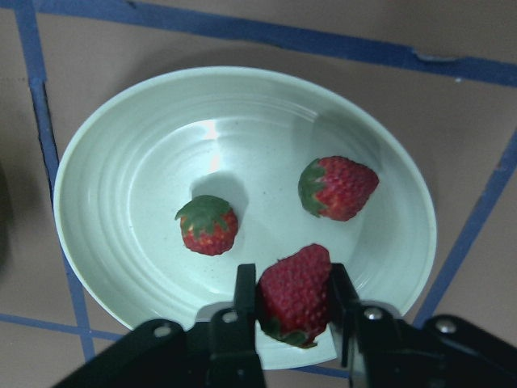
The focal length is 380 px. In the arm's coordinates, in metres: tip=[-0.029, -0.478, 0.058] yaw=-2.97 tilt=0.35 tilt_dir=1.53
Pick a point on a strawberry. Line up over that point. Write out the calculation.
Strawberry: at (336, 185)
Going straight down, the gripper lands at: (292, 284)
Error right in the picture ≈ 0.018 m
Error up in the picture ≈ 0.029 m
Picture right, in the arm's axes = (cos(yaw), sin(yaw)) = (cos(-2.97), sin(-2.97)) = (-0.985, -0.171)
Picture up, in the arm's axes = (-sin(yaw), cos(yaw)) = (0.171, -0.985)
Move = error right × picture right + error up × picture up = 0.018 × (-0.985, -0.171) + 0.029 × (0.171, -0.985) = (-0.013, -0.032) m
New position = tip + move = (-0.029, -0.478) + (-0.013, -0.032) = (-0.042, -0.510) m
Distance to move = √((-0.013)² + (-0.032)²) = 0.035 m
Lined up before the move (within 0.02 m)? 0.035 ≥ 0.02, so no
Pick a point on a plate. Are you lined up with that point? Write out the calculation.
Plate: at (230, 132)
Going straight down, the gripper lands at: (292, 284)
Error right in the picture ≈ -0.033 m
Error up in the picture ≈ 0.045 m
Picture right, in the arm's axes = (cos(yaw), sin(yaw)) = (cos(-2.97), sin(-2.97)) = (-0.985, -0.171)
Picture up, in the arm's axes = (-sin(yaw), cos(yaw)) = (0.171, -0.985)
Move = error right × picture right + error up × picture up = -0.033 × (-0.985, -0.171) + 0.045 × (0.171, -0.985) = (0.040, -0.039) m
New position = tip + move = (-0.029, -0.478) + (0.040, -0.039) = (0.011, -0.517) m
Distance to move = √(0.040² + (-0.039)²) = 0.056 m
Lined up (within 0.02 m)? 0.056 ≥ 0.02, so no
